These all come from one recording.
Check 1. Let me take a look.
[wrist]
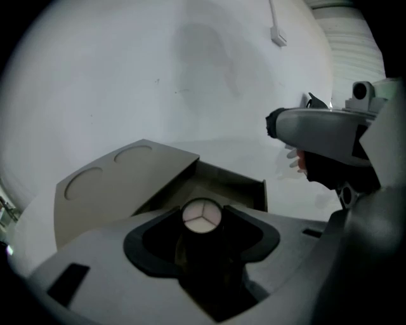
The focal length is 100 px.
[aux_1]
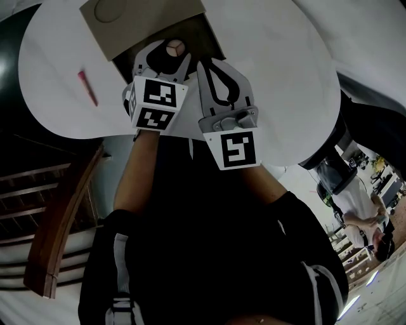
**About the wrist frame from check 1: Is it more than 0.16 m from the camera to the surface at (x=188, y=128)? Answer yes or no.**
yes

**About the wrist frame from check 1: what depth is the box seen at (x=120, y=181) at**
about 0.114 m

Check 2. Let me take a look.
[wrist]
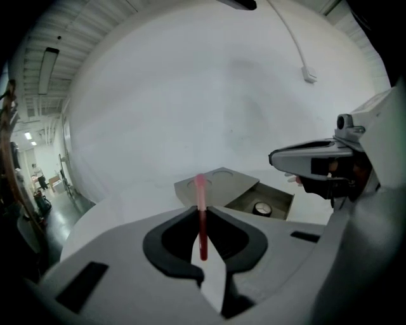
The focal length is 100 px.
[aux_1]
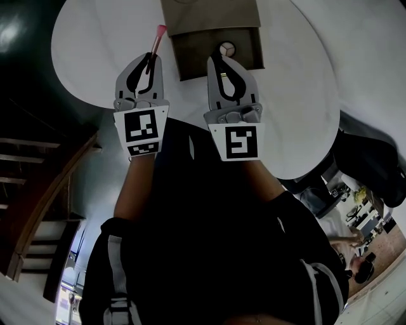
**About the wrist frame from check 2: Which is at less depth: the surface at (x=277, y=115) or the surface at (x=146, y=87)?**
the surface at (x=277, y=115)

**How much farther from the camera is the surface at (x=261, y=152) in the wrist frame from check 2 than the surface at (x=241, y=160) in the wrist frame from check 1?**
0.162 m

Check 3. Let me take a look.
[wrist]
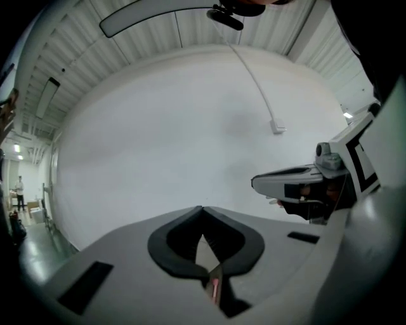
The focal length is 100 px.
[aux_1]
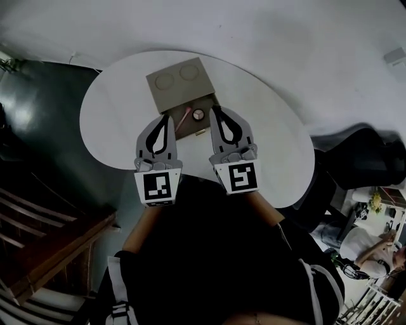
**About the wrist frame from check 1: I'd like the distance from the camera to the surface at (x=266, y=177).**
about 0.218 m

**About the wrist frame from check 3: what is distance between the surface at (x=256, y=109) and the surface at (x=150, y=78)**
about 0.978 m

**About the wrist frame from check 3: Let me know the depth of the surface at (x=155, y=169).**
about 0.532 m

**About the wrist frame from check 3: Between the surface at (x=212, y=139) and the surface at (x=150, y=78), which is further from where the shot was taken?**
the surface at (x=150, y=78)

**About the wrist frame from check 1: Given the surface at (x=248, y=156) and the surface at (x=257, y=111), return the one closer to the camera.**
the surface at (x=248, y=156)

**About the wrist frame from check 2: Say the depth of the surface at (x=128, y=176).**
about 0.633 m

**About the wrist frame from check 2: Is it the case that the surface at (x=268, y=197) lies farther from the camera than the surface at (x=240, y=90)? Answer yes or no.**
no

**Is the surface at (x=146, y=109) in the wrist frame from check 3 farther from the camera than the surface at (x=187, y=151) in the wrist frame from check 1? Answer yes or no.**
yes

